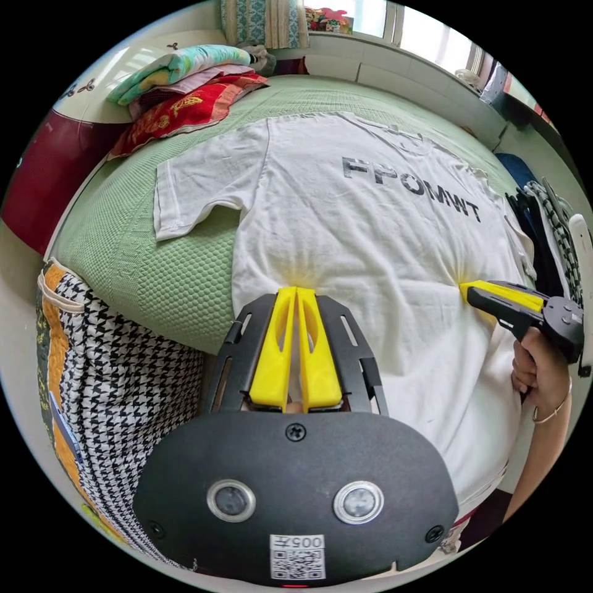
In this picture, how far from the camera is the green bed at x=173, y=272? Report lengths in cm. Roughly 16.9 cm.
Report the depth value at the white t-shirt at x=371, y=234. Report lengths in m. About 0.176 m from the camera.
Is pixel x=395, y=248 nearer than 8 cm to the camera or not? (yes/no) No
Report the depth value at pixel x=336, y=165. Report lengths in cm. Close to 19.5 cm.
